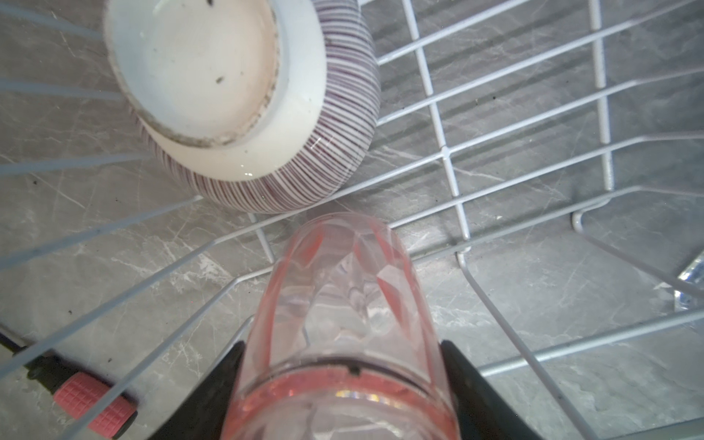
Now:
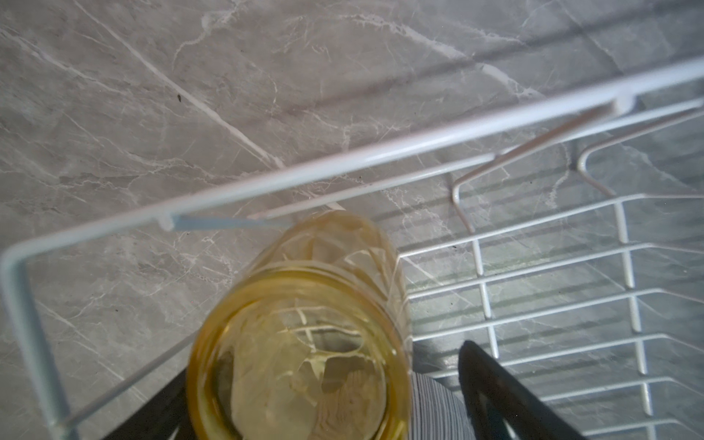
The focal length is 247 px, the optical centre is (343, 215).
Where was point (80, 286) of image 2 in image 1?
out of view
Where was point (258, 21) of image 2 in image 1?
out of view
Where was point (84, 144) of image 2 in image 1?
out of view
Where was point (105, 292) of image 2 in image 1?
out of view
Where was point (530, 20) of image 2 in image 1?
out of view
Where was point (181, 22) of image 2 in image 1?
out of view
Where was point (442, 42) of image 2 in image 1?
out of view
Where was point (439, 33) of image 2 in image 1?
out of view
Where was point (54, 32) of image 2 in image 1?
out of view
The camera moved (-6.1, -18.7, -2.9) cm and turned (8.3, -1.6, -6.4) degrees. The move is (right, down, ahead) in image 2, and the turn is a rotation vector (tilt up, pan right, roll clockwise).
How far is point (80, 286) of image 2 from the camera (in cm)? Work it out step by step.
Same point in image 1: out of view, so can't triangulate
Depth ~ 19.6 cm
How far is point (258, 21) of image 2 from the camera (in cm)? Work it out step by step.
Same point in image 1: out of view, so can't triangulate
Depth ~ 17.0 cm
